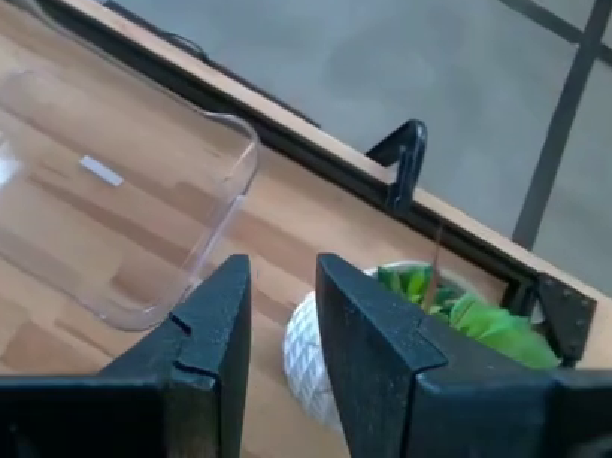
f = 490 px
- Could you estimate how far the potted plant at (x=503, y=330) is from the fingertips of the gripper?
- about 236 millimetres
- Under 110 millimetres from my fingertips to the green plant at (x=476, y=318)? (yes/no)
- no
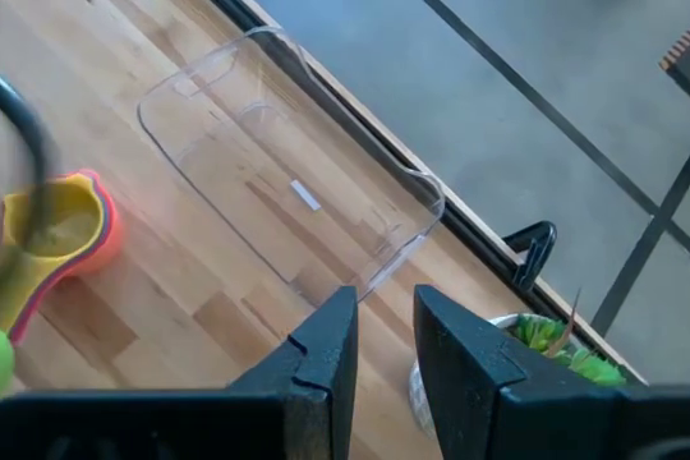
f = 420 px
- Could you estimate how far the potted plant at (x=544, y=334) is from the fingertips of the gripper?
- about 282 millimetres
